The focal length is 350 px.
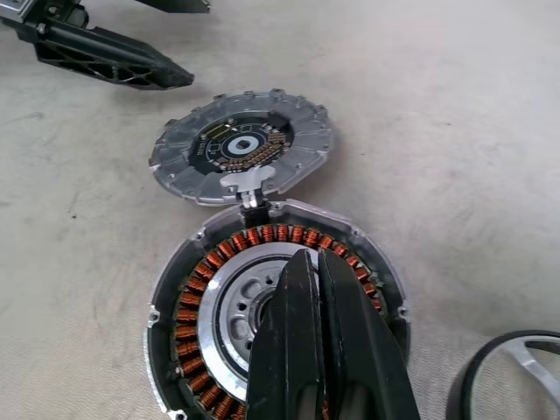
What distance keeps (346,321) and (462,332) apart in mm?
87

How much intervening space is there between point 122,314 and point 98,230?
0.046 meters

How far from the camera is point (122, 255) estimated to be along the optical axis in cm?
15.7

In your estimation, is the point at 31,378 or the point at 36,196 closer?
the point at 31,378

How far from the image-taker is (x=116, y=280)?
0.150m

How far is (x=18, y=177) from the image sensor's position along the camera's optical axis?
0.189 metres

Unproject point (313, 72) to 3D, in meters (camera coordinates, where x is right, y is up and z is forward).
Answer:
(0.024, 0.088, 0.219)

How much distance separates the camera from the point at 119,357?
5.17 inches

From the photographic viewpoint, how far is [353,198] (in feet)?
0.549

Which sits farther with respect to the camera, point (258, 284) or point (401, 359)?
point (258, 284)

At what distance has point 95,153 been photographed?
0.194 meters

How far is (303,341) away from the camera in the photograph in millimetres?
65

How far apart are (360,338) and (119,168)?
0.164 m

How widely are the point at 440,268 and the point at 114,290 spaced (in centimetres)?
14.0

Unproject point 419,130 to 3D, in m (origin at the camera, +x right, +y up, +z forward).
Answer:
(0.079, 0.044, 0.190)

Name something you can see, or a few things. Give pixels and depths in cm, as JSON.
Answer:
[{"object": "spoked rotor", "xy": [507, 376], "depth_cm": 12.0}, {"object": "lid", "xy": [241, 146], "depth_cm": 16.5}]

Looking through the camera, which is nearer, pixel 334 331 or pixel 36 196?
pixel 334 331

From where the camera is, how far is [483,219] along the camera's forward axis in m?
0.158
